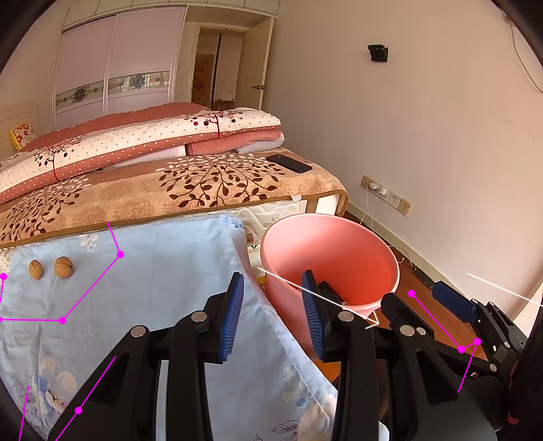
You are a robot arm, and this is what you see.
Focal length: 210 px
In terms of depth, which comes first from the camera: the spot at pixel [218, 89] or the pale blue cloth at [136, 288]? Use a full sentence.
Of the pale blue cloth at [136, 288] and the spot at pixel [218, 89], the one nearer the lens is the pale blue cloth at [136, 288].

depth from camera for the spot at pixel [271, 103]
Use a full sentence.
The camera's distance to the spot at pixel [271, 103] comes out to 2.248 m.

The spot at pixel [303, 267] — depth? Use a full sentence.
The spot at pixel [303, 267] lies at roughly 0.441 m from the camera.

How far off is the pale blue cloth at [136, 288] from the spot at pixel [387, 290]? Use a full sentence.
Going straight from the spot at pixel [387, 290] to the pale blue cloth at [136, 288] covers 0.364 m.

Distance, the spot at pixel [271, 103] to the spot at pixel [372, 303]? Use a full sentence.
The estimated distance from the spot at pixel [372, 303] to the spot at pixel [271, 103] is 2.569 m.

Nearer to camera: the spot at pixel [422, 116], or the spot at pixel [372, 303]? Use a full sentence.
Depth-wise, of the spot at pixel [422, 116] and the spot at pixel [372, 303], the nearer is the spot at pixel [372, 303].

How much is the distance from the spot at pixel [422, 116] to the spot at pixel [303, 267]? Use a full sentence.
The spot at pixel [303, 267] lies at a distance from the spot at pixel [422, 116] of about 1.195 m.

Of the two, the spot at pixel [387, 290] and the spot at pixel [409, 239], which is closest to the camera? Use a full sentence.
Looking at the spot at pixel [387, 290] and the spot at pixel [409, 239], what sits nearer the lens is the spot at pixel [387, 290].

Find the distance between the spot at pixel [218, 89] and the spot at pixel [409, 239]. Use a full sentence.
The 3D distance between the spot at pixel [218, 89] and the spot at pixel [409, 239] comes to 3.464 m.

